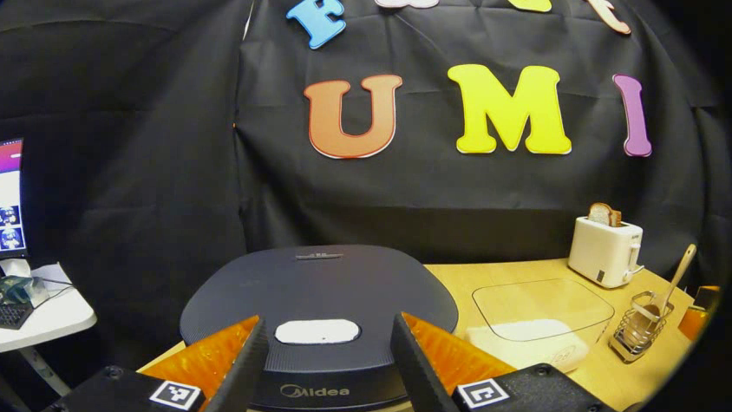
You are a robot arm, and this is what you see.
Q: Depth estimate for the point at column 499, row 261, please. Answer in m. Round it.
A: Close to 0.70 m.
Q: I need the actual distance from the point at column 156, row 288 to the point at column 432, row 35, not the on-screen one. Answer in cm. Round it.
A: 120 cm or so.
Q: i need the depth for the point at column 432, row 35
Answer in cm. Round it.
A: The camera is 65 cm from the point at column 432, row 35.
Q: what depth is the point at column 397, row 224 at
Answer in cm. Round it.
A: 73 cm from the camera.
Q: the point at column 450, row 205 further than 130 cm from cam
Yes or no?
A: No.
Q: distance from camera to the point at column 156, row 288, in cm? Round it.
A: Roughly 62 cm from the viewpoint.
